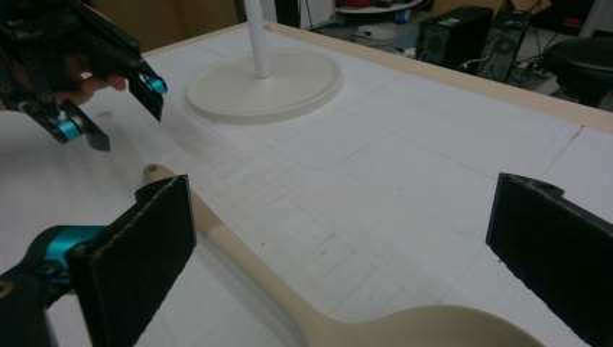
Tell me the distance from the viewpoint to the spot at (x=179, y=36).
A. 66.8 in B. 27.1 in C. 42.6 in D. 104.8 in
A. 66.8 in
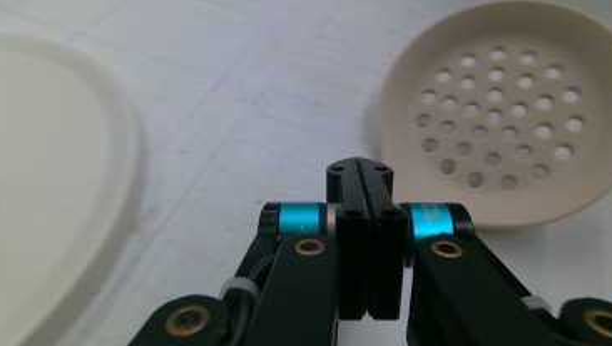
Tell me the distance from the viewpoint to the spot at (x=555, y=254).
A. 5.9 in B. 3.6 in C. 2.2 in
A. 5.9 in
